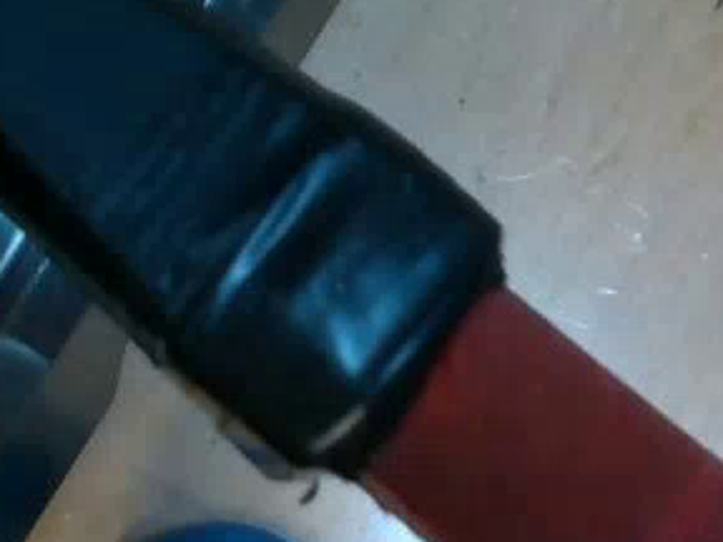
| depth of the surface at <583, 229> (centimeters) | 32.4 |
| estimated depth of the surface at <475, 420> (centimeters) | 11.8 |
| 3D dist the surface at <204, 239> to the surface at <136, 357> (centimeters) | 19.8 |
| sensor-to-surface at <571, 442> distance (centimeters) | 11.9 |
